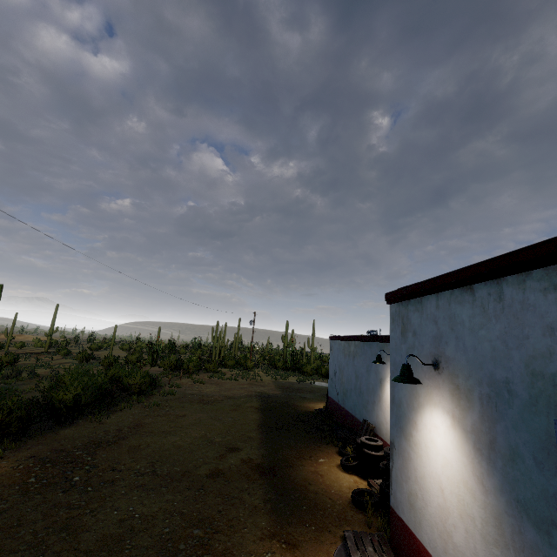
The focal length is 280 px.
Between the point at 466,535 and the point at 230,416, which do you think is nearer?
the point at 466,535

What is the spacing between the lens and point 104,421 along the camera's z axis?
39.5ft

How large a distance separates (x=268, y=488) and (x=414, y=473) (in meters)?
4.05

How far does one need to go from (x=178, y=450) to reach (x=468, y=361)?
9.15 m

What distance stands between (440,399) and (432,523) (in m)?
1.89

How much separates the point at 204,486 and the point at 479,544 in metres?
6.05

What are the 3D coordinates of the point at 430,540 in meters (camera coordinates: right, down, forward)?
(2.36, 4.07, 4.32)

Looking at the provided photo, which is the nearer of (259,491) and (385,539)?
(385,539)

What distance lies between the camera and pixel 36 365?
3234cm

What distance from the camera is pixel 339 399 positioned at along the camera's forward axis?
1420 cm

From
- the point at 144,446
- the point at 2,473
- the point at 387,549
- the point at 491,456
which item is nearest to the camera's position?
the point at 491,456

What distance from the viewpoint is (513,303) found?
3322 millimetres

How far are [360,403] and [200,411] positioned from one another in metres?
8.02

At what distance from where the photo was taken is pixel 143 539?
5.11 m

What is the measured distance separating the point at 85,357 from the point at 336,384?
126ft

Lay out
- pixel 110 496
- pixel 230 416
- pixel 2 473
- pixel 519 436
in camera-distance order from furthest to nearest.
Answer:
pixel 230 416
pixel 2 473
pixel 110 496
pixel 519 436

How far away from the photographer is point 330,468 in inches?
341

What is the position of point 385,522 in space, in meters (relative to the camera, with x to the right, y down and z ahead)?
(2.27, 5.21, 5.94)

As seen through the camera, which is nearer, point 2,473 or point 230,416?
point 2,473

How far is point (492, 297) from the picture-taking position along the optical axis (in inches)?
143

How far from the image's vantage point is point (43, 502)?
607 cm

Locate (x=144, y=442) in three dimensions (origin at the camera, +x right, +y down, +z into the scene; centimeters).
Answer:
(-467, 569, 966)

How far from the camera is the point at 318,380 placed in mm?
34625
